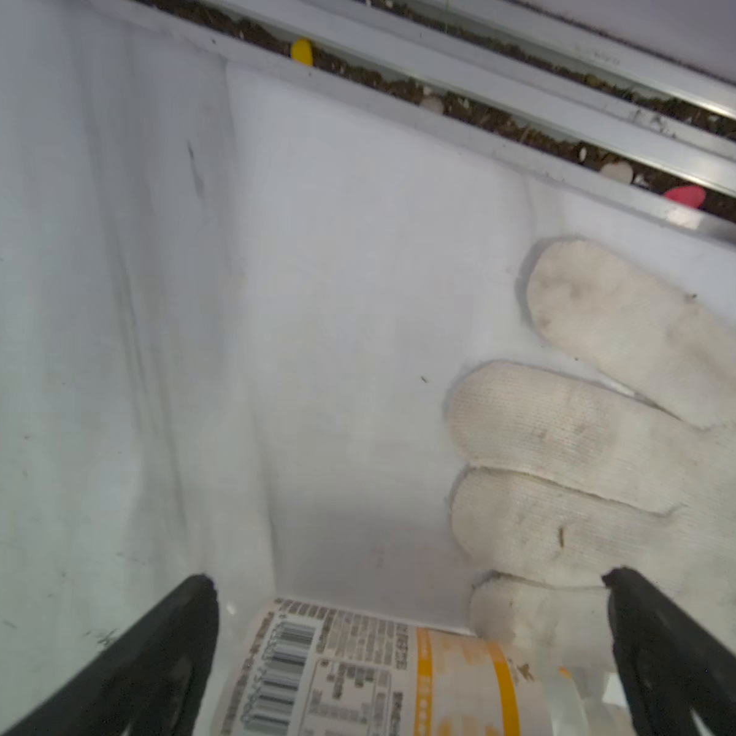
To stack the yellow-labelled bottle located at x=367, y=669 on top of the white glove located at x=719, y=477, which way across the picture must the yellow-labelled bottle located at x=367, y=669 be moved, left or right?

right

What sign is the white glove located at x=719, y=477's horizontal offset from centre if leftward counts as positive, positive or negative?

negative

If your eyes travel up the frame, which of the yellow-labelled bottle located at x=367, y=669 or the white glove located at x=719, y=477 is the final one they meet?

the white glove

